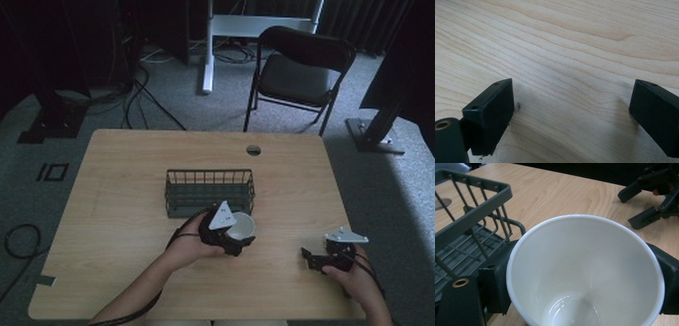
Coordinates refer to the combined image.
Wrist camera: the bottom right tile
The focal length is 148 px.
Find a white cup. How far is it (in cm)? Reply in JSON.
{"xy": [586, 271], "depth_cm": 11.1}
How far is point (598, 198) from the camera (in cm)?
31.2
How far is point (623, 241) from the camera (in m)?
0.086
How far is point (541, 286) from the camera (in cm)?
9.9
